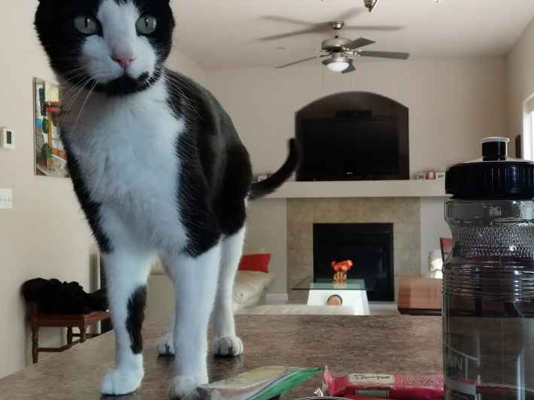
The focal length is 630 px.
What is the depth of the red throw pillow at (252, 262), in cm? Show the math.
Edge pixels: (240, 260), (269, 263)
True span ≈ 27.6 cm
Span in pixels = sqrt((269 - 240)^2 + (263 - 260)^2) = 29 px
Depth = focal length * true span / span in pixels = 630 * 27.6 / 29 = 599.6 cm
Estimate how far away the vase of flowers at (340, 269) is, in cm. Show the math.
Edge pixels: (342, 260), (342, 283)
True span ≈ 17.4 cm
Span in pixels = 283 - 260 = 23 px
Depth = focal length * true span / span in pixels = 630 * 17.4 / 23 = 476.6 cm
